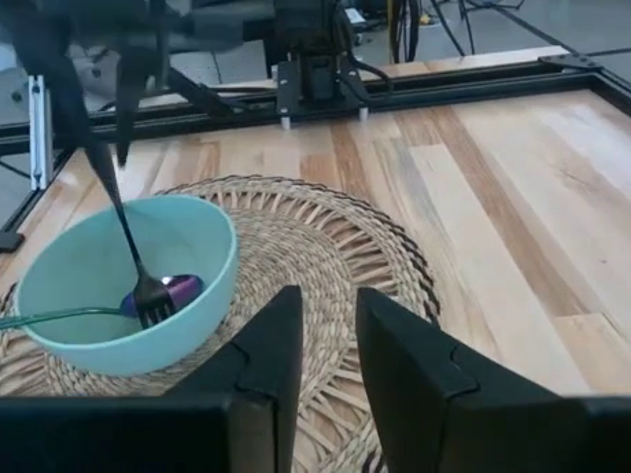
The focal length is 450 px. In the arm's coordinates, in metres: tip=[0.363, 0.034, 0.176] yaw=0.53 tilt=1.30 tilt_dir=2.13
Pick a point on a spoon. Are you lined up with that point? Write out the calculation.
Spoon: pixel (179, 289)
Spot straight below the gripper: below the image
Gap right in the image ≈ -0.109 m
Gap up in the image ≈ 0.164 m
Image right, in the arm's axes = (cos(yaw), sin(yaw)) = (cos(0.53), sin(0.53)) = (0.863, 0.506)
Image up, in the arm's axes = (-sin(yaw), cos(yaw)) = (-0.506, 0.863)
Move = gap right × image right + gap up × image up = -0.109 × (0.863, 0.506) + 0.164 × (-0.506, 0.863) = (-0.177, 0.086) m
New position = tip + move = (0.363, 0.034) + (-0.177, 0.086) = (0.186, 0.120) m
Distance to move = √((-0.177)² + 0.086²) = 0.197 m
Lined up (within 0.02 m)? 0.197 ≥ 0.02, so no
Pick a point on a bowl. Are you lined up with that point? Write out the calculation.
Bowl: pixel (81, 274)
Spot straight below the gripper: below the image
Gap right in the image ≈ -0.182 m
Gap up in the image ≈ 0.172 m
Image right, in the arm's axes = (cos(yaw), sin(yaw)) = (cos(0.53), sin(0.53)) = (0.863, 0.506)
Image up, in the arm's axes = (-sin(yaw), cos(yaw)) = (-0.506, 0.863)
Move = gap right × image right + gap up × image up = -0.182 × (0.863, 0.506) + 0.172 × (-0.506, 0.863) = (-0.244, 0.056) m
New position = tip + move = (0.363, 0.034) + (-0.244, 0.056) = (0.119, 0.090) m
Distance to move = √((-0.244)² + 0.056²) = 0.250 m
Lined up (within 0.02 m)? 0.250 ≥ 0.02, so no
